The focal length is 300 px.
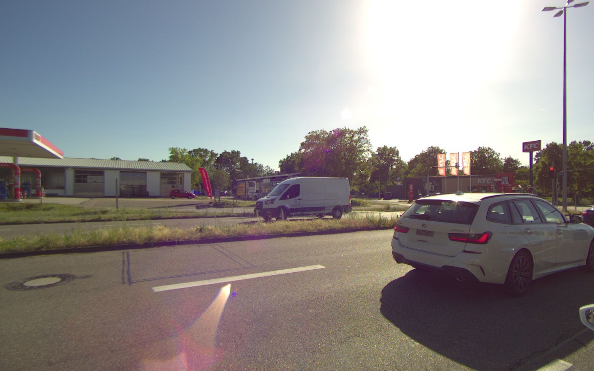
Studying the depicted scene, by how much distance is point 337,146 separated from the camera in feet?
102

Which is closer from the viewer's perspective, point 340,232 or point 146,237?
point 146,237

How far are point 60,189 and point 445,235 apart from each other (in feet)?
184

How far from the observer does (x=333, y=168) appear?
1192 inches

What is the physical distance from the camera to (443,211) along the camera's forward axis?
175 inches

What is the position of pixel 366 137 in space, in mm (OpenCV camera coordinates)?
(7192, -5152, 32563)

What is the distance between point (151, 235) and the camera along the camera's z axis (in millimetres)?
7914

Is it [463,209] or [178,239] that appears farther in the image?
[178,239]

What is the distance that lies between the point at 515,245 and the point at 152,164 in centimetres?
5851

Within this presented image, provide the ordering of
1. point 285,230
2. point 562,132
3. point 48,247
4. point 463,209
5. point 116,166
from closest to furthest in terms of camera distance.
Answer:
point 463,209 < point 48,247 < point 285,230 < point 562,132 < point 116,166

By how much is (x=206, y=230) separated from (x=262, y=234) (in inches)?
65.3

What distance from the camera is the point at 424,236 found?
178 inches

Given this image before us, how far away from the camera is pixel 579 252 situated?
222 inches

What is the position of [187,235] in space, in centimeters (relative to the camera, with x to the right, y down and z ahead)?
(-306, 126, 834)

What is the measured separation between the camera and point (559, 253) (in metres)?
5.13

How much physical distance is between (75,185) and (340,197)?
46.5 metres

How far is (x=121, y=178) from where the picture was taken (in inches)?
1966

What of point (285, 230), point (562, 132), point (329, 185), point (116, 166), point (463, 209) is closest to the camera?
point (463, 209)

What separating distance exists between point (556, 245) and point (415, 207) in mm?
2540

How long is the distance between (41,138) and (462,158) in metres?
61.0

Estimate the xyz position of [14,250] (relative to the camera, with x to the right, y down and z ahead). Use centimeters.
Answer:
(-593, 126, 635)

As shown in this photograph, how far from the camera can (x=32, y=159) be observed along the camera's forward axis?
46.3 metres
